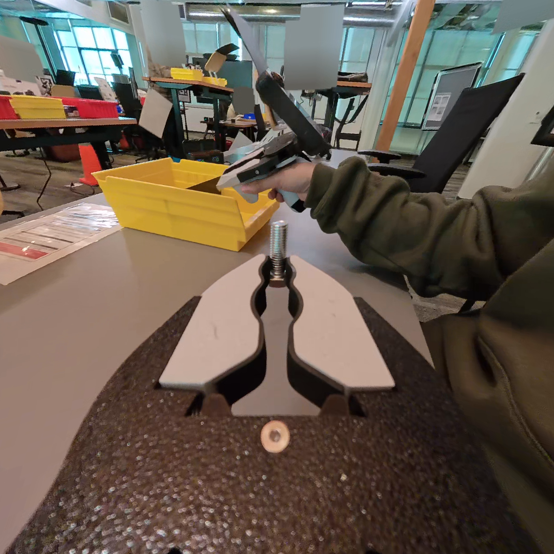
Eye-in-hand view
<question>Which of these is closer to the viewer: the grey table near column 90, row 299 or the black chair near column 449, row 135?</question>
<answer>grey table</answer>
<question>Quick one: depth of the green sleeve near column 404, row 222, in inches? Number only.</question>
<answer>12.6</answer>
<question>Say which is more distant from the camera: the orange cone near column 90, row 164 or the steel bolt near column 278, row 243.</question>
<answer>orange cone</answer>
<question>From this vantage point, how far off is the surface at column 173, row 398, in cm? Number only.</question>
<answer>6.0</answer>
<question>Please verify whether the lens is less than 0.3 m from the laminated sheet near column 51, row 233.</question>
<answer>no</answer>
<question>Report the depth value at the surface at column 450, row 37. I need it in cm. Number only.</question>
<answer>491.6</answer>
